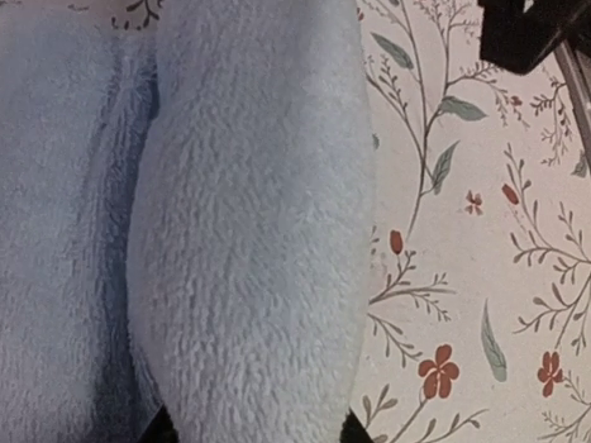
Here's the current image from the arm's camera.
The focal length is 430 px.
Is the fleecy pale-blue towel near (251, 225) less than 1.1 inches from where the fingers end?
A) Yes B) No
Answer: B)
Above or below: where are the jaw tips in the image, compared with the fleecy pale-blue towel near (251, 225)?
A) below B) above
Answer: A)
